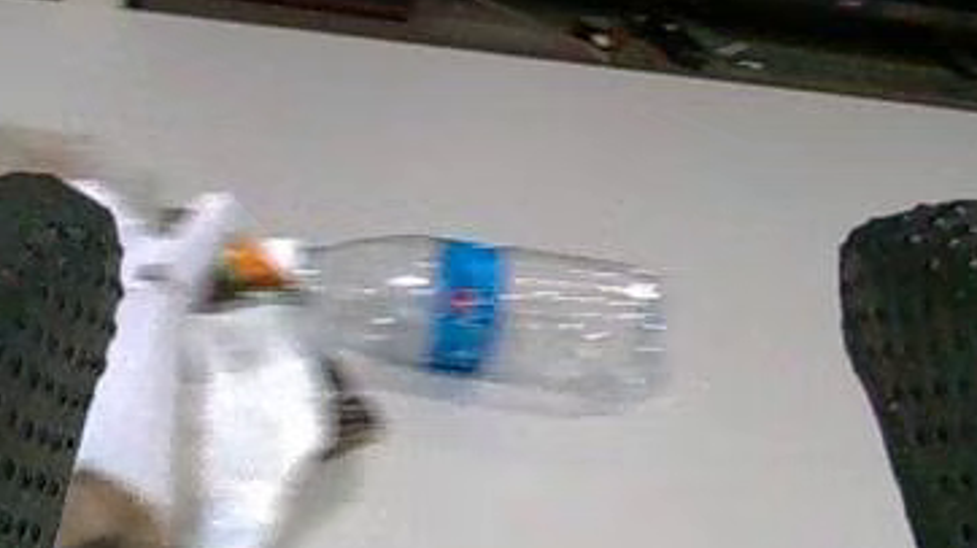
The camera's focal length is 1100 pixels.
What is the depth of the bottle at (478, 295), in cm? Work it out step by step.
True span ~ 4.8 cm
Opposite edges: (463, 375), (489, 245)
Span in pixels = sqrt((489 - 463)**2 + (375 - 245)**2) = 133 px
Distance = focal length * true span / span in pixels = 1100 * 4.8 / 133 = 39.7 cm
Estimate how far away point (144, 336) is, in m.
0.28
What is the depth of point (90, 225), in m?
0.09
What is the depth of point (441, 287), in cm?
38.8
